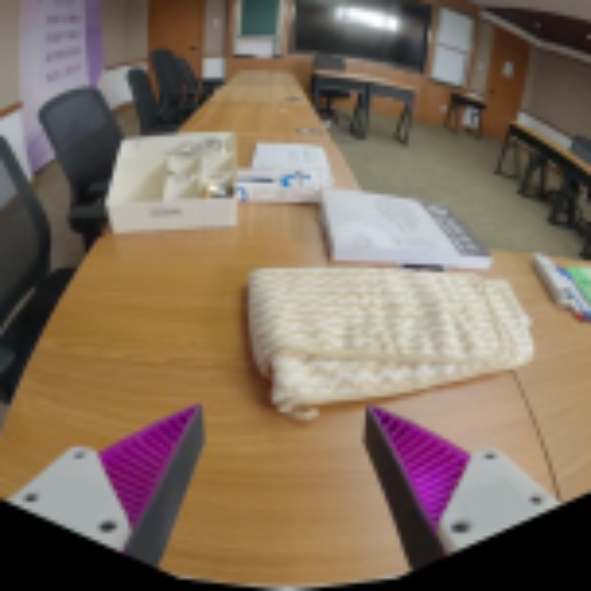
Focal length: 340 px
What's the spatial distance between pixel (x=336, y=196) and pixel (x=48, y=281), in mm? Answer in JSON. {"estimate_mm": 899}
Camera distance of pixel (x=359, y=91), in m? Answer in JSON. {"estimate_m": 3.37}
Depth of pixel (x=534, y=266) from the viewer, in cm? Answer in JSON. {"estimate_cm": 55}
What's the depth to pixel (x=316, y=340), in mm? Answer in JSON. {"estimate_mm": 341}
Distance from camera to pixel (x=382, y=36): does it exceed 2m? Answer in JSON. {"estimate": true}
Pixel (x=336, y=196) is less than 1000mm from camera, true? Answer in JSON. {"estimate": true}
